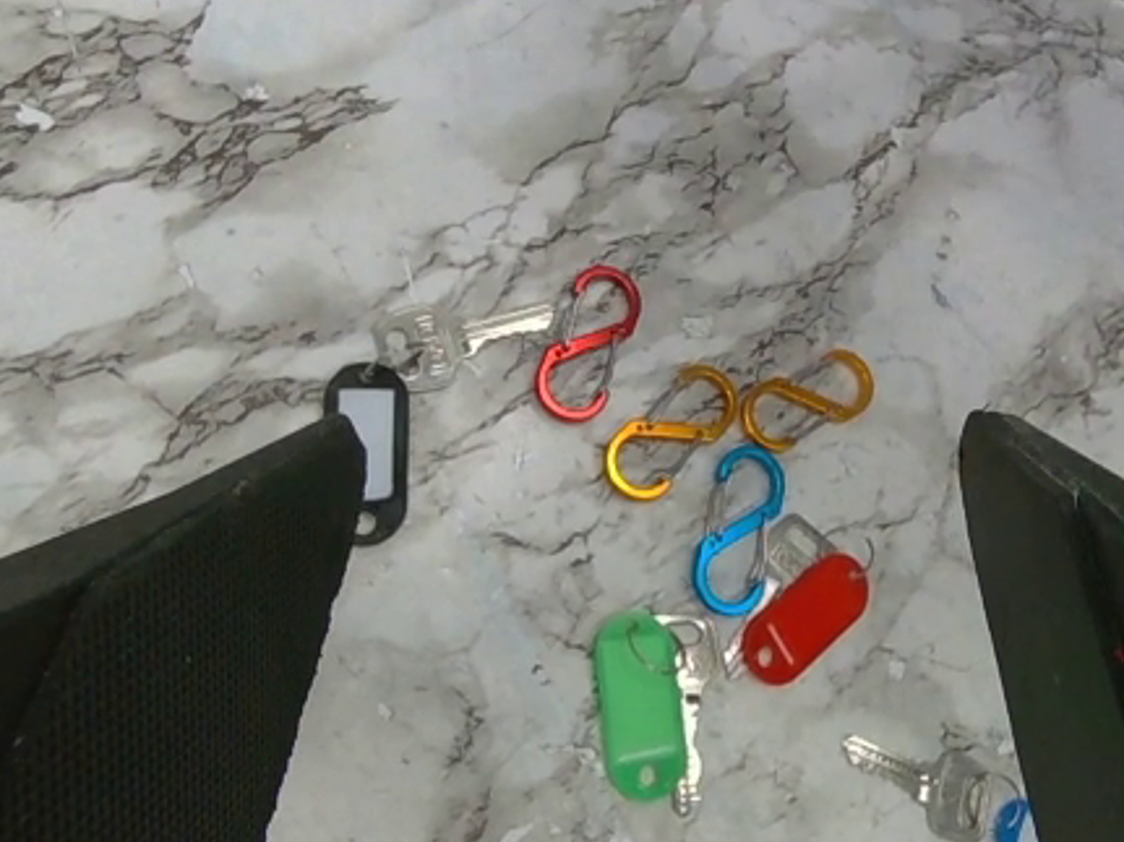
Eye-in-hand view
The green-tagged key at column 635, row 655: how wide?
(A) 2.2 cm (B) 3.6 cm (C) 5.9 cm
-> A
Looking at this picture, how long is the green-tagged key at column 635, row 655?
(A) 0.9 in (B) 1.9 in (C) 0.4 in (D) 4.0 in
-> B
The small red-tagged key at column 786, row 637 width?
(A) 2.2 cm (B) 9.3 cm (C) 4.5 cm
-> A
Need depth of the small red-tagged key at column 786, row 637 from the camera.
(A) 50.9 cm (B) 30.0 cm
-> B
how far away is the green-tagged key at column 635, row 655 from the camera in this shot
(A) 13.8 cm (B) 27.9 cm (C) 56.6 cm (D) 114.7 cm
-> B
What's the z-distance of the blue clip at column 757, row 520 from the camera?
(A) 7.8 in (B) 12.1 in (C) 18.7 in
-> B
